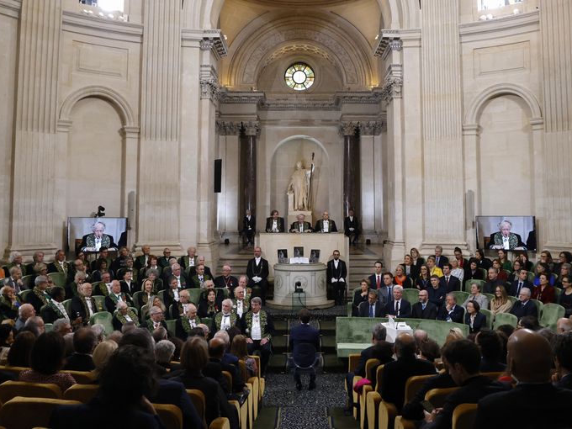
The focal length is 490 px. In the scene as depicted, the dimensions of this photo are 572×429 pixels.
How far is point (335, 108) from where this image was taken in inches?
863

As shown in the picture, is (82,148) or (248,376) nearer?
(248,376)

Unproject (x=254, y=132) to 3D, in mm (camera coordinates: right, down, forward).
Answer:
(-1353, -3551, 21107)

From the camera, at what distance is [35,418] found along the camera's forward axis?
298 centimetres

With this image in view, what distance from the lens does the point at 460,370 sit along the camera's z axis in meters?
3.23

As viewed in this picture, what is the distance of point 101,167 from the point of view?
45.8 feet

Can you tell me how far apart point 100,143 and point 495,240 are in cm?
1130

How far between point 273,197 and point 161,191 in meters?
9.04

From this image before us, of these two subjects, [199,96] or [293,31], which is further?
[293,31]

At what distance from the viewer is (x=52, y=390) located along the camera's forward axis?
3.37 meters

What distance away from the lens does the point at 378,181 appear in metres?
21.1

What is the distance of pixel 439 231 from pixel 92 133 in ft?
33.3

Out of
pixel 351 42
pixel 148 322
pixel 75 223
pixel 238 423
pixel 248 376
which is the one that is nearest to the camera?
pixel 238 423

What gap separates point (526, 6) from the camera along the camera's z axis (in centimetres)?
1338

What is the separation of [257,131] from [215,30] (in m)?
7.67

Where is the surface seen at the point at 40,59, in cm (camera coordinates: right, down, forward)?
(-625, -396, 1268)

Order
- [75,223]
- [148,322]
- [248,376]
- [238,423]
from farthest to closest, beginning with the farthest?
[75,223] → [148,322] → [248,376] → [238,423]

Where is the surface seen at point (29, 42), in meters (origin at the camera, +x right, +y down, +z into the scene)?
(-6.48, -4.34, 12.55)

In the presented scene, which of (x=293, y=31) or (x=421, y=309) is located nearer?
(x=421, y=309)

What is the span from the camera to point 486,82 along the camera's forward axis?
13.6m

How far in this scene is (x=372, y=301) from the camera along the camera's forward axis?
354 inches

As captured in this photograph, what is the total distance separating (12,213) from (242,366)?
30.2ft

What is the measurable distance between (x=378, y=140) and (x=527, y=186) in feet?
28.0
